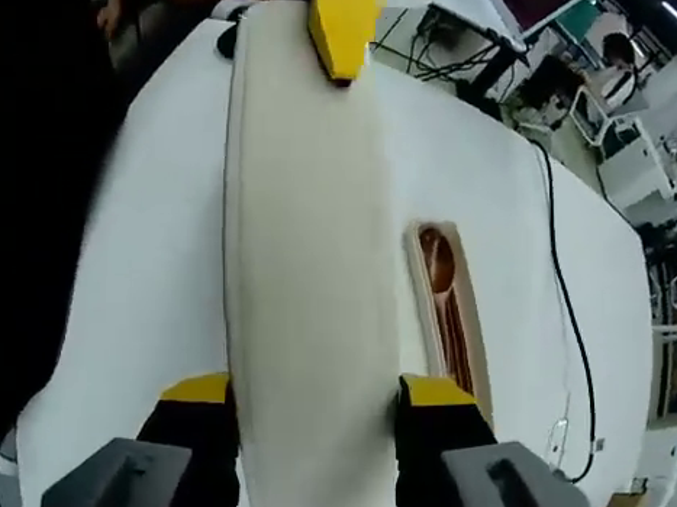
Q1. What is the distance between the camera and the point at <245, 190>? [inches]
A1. I'd say 3.6in.

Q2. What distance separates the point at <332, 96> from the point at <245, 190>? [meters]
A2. Around 0.048m.

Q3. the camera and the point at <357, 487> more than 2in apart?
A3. yes

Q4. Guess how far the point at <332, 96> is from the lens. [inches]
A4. It's roughly 4.0in from the lens.

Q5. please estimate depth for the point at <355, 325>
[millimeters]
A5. About 98mm from the camera.

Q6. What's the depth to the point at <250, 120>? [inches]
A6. 3.7in, roughly.

